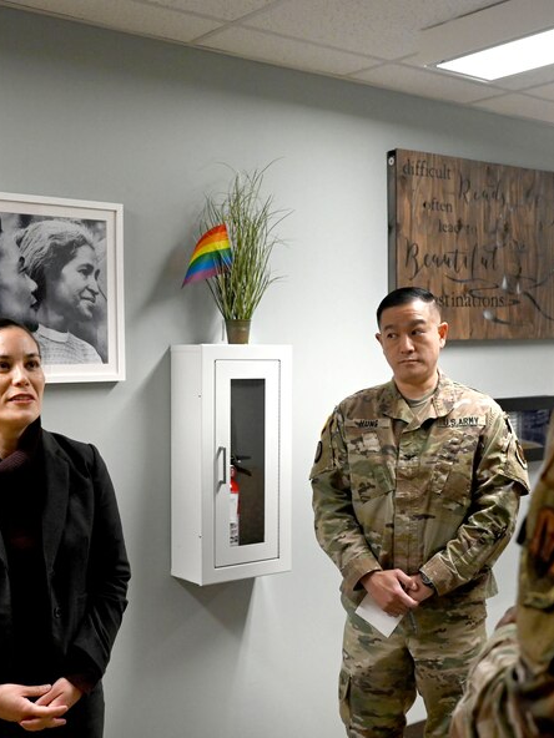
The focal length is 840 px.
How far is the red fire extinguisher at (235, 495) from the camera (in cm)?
276.6
